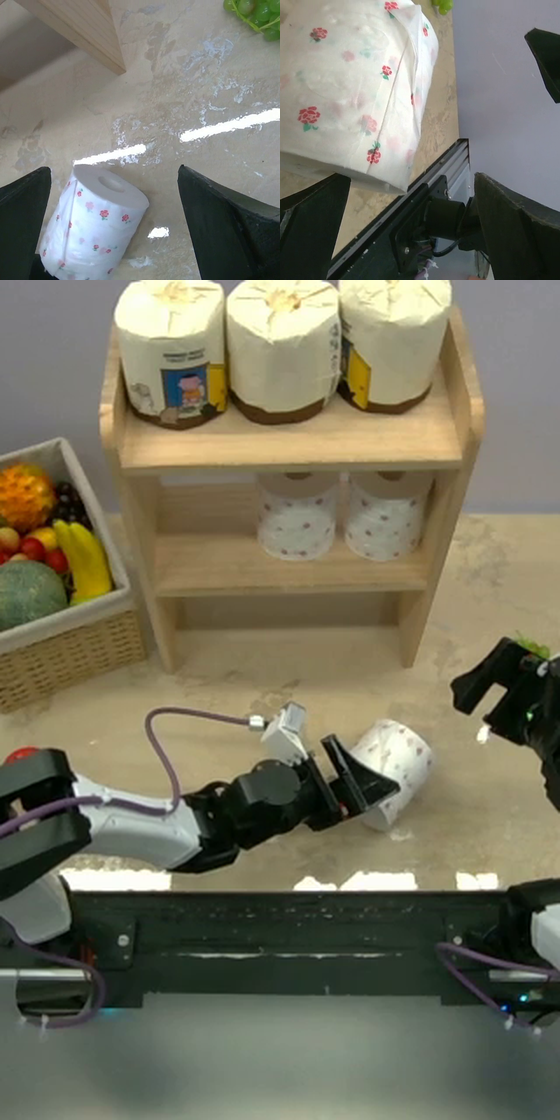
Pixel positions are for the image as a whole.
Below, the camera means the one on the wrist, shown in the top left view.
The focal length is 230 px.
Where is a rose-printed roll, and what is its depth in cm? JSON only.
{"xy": [96, 225], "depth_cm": 24.7}
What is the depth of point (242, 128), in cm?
28.0
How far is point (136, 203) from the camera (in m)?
0.264
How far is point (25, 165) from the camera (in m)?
0.447
